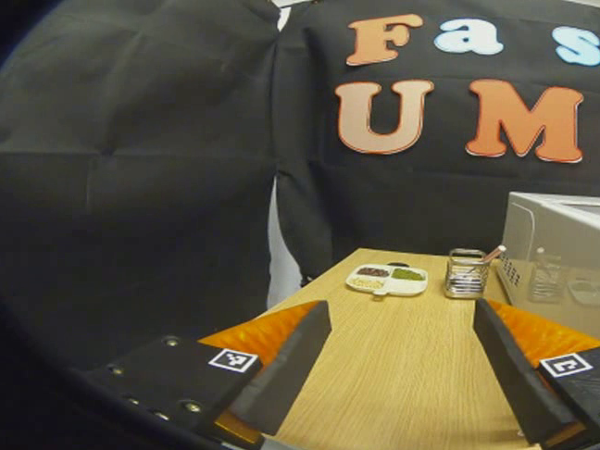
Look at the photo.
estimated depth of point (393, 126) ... 836 millimeters
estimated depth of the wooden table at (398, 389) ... 286 millimeters
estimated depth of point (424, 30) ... 734 millimeters
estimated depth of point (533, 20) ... 514 millimeters
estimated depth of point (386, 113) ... 842 millimeters
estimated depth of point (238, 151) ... 965 millimeters
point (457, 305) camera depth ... 472 millimeters
